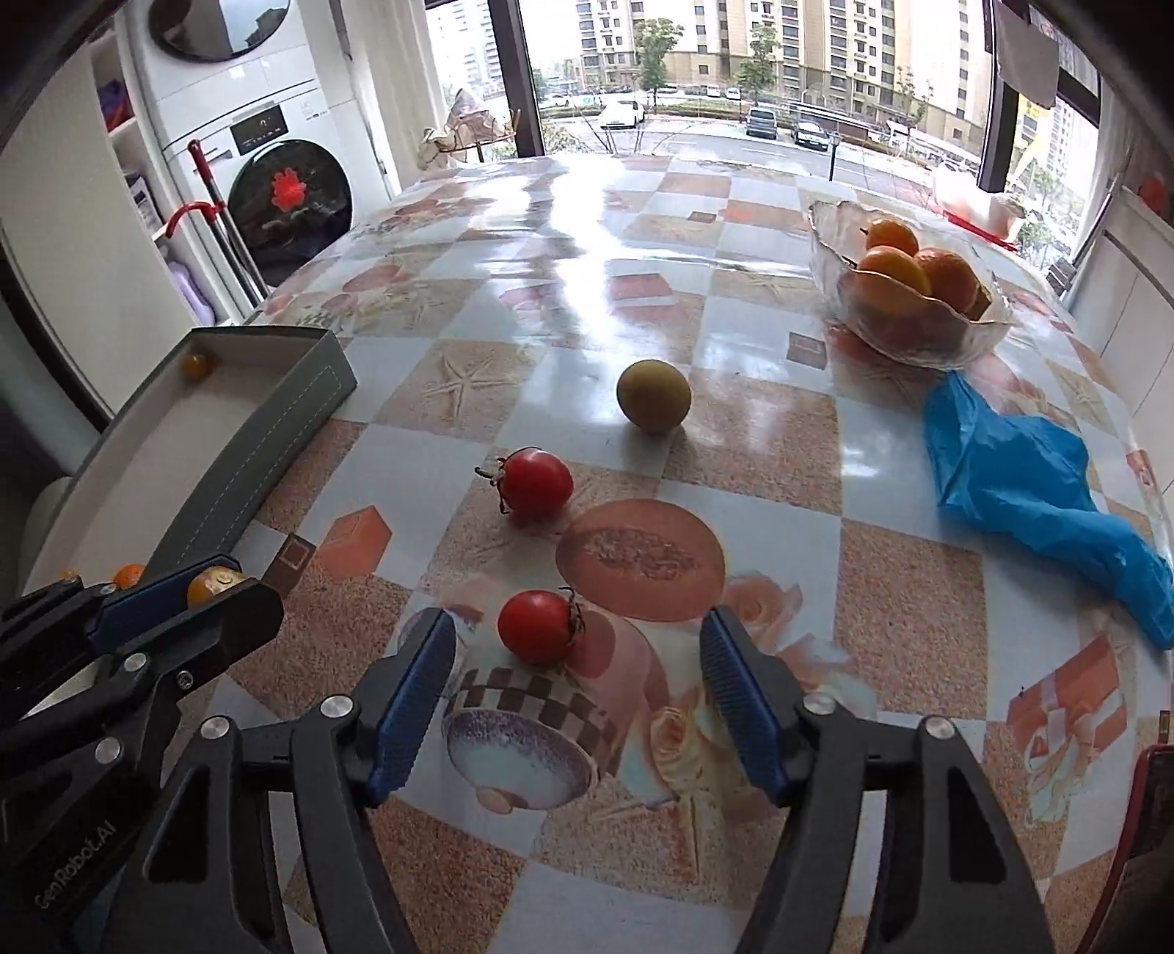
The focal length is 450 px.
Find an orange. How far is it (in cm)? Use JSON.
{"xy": [886, 260], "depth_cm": 14.1}
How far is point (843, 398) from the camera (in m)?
0.17
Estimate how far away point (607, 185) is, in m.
0.34
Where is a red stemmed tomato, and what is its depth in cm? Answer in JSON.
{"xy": [532, 481], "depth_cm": 13.7}
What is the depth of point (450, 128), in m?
1.00
